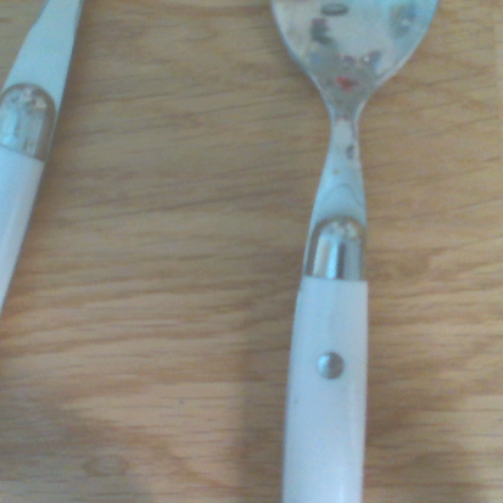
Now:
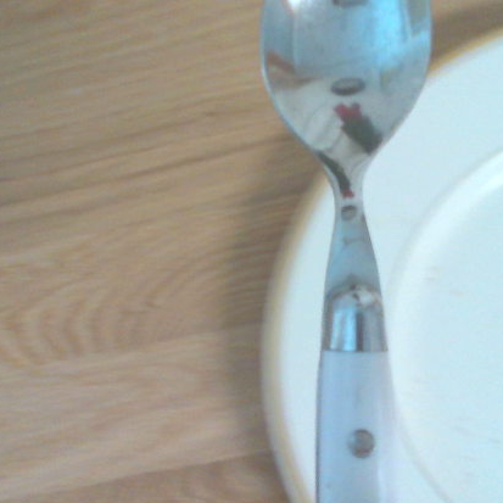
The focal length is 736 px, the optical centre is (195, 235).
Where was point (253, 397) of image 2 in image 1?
out of view
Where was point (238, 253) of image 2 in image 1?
out of view
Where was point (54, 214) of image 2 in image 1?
out of view
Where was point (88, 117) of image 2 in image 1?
out of view
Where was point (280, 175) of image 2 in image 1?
out of view
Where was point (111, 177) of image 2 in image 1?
out of view
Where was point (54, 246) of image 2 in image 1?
out of view
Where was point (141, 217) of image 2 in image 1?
out of view
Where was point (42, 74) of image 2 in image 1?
out of view
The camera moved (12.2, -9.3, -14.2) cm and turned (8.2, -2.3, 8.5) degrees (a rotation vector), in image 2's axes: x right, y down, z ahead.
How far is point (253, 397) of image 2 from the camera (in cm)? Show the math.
Same point in image 1: out of view, so can't triangulate
Depth ~ 29.6 cm
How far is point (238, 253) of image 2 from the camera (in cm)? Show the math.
Same point in image 1: out of view, so can't triangulate
Depth ~ 30.8 cm
